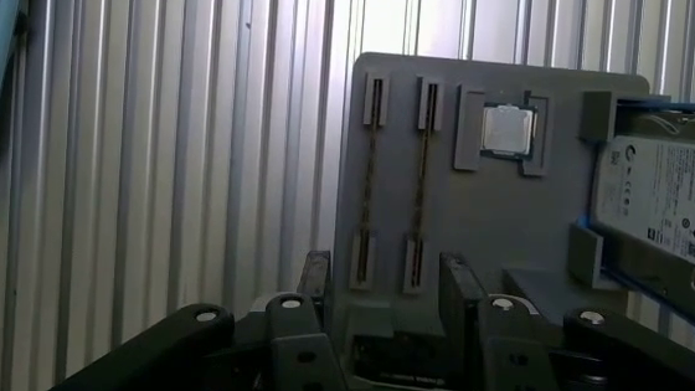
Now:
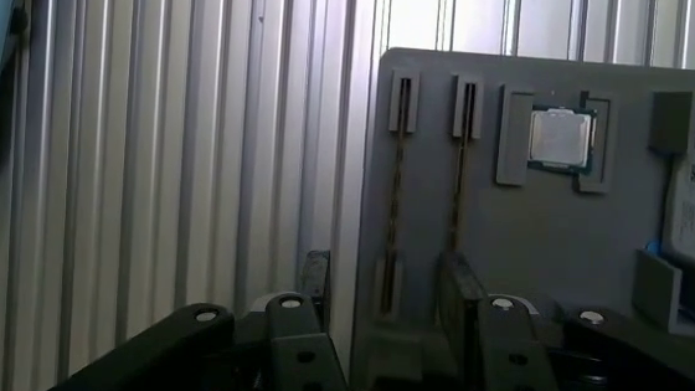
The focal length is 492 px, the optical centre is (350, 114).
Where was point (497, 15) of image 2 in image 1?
[455, 24]
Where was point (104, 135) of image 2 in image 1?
[101, 130]
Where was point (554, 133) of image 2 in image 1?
[502, 126]
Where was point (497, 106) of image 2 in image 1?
[455, 102]
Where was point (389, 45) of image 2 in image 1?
[362, 49]
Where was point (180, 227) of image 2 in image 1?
[174, 213]
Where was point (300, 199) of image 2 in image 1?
[284, 185]
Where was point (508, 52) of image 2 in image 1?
[464, 56]
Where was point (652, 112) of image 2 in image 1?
[582, 107]
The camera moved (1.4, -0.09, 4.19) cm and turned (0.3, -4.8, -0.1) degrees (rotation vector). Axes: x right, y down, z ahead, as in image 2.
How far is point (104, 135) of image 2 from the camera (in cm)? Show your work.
Same point in image 1: (101, 130)
Lens distortion: small
Corrected for the turn = (101, 130) rotated by (-0.3, 4.8, 0.1) degrees = (151, 132)
Shift in x = 151 − 104 = 47 px
Pixels from centre = 151 − 350 = -199 px
Depth = (focal length × move right − pixels from centre × move ahead) ÷ shift = (492 × 1.4 − (-199) × 4.19) ÷ 47 = (688.8 − (-833.81)) ÷ 47 = 1522.61 ÷ 47 = 32.4 cm
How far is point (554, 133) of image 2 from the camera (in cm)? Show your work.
Same point in image 1: (502, 126)
Lens distortion: small
Corrected for the turn = (502, 126) rotated by (-0.3, 4.8, 0.1) degrees = (548, 129)
Shift in x = 548 − 554 = -6 px, too small to triangulate
Depth by eye ≈ 28.0 cm
